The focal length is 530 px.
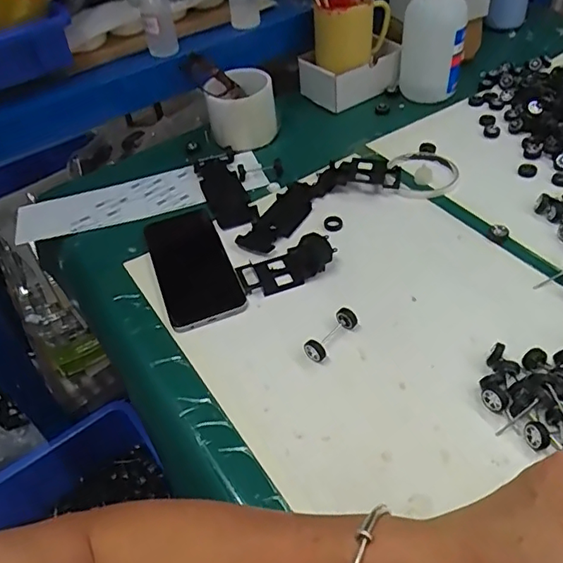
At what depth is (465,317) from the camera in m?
0.471

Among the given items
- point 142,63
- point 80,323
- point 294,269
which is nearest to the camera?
point 294,269

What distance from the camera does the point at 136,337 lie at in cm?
50.9

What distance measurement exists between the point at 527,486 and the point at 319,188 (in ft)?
1.383

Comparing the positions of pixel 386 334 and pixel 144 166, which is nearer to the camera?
pixel 386 334

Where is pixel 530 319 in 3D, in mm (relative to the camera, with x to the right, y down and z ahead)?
(217, 33, 463)

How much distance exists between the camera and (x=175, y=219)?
23.95 inches

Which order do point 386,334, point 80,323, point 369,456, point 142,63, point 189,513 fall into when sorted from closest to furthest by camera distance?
point 189,513 → point 369,456 → point 386,334 → point 142,63 → point 80,323

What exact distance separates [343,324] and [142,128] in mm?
630

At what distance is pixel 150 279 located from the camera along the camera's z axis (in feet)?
1.823

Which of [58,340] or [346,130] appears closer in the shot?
[346,130]

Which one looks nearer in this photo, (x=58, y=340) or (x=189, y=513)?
(x=189, y=513)

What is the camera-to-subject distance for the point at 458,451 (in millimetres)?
388

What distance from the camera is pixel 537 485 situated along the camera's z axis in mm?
249

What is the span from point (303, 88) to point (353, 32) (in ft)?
0.342

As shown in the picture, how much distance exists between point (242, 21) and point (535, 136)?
15.73 inches

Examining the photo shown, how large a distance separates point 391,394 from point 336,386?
45 millimetres

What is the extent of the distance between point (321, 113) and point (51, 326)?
515 mm

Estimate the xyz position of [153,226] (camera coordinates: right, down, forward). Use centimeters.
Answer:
(-14.6, -6.3, 60.6)

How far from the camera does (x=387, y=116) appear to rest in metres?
0.727

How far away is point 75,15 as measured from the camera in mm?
651

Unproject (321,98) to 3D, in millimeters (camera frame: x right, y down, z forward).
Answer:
(55, -253, 733)

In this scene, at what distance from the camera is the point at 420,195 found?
0.592 m
